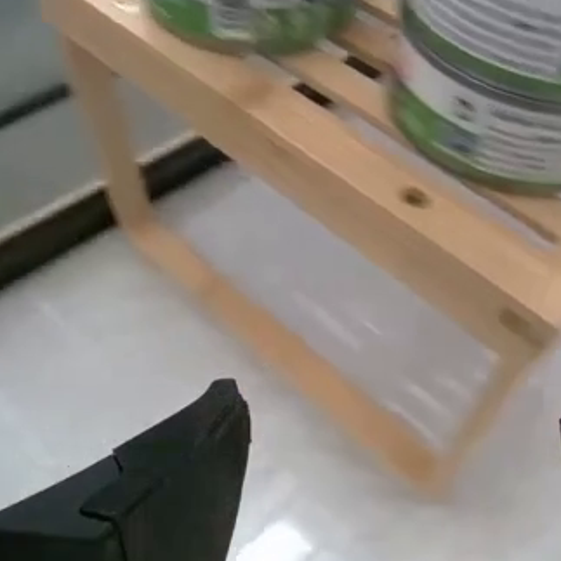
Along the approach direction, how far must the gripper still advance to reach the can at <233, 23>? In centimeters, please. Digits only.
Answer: 11.4
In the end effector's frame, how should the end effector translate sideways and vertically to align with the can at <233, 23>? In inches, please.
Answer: left by 2.0, up by 3.3
